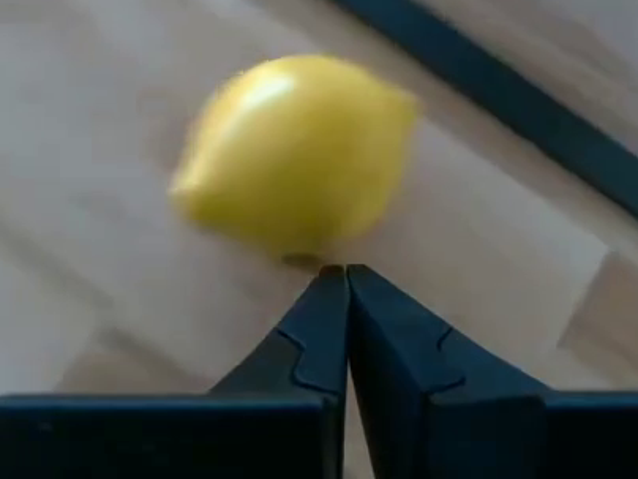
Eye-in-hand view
Q: need width of the yellow lemon at (288, 176)
A. 45 mm
B. 11 mm
C. 28 mm
D. 18 mm
A: A. 45 mm
Q: Give the depth of the yellow lemon at (288, 176) relative to the camera.
A. 101 mm
B. 197 mm
A: A. 101 mm
